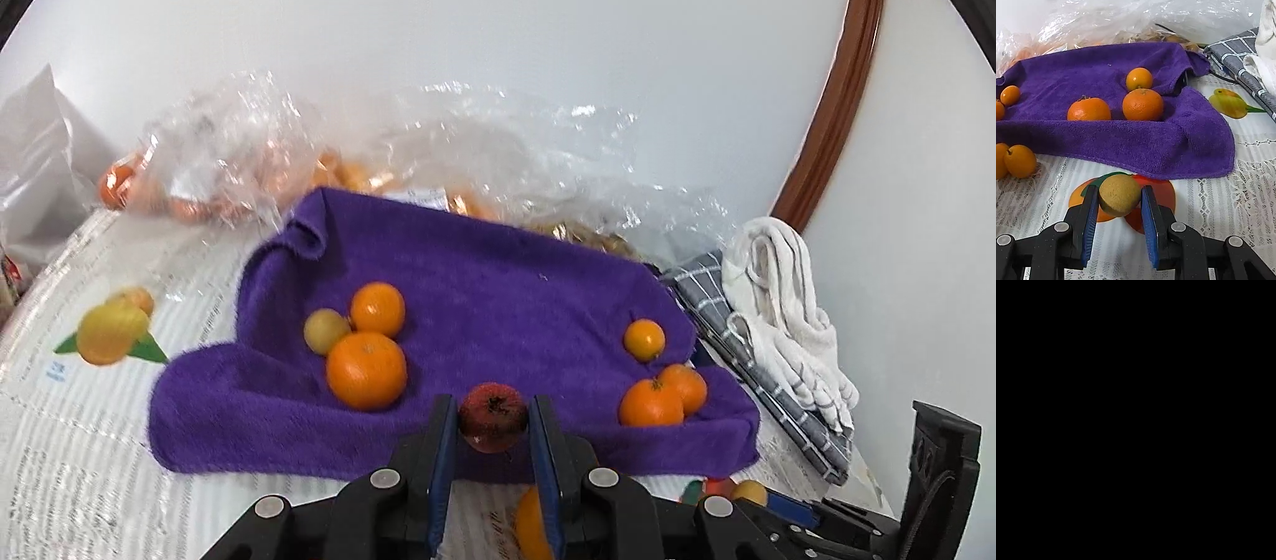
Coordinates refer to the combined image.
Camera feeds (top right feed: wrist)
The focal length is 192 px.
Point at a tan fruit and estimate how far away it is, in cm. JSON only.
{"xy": [1120, 198], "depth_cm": 10.4}
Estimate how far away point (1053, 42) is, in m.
0.341
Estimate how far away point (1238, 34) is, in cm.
25.5
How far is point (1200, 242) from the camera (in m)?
0.063
